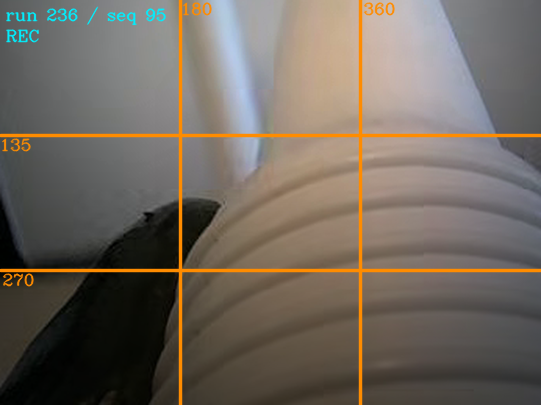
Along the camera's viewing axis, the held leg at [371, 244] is 6.0 cm out.
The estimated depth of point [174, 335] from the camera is 6.4 cm.
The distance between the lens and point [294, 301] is 6.0 cm.
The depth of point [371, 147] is 6.1 cm.
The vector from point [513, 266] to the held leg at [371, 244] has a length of 1.4 cm.
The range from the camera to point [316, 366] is 5.6 cm.
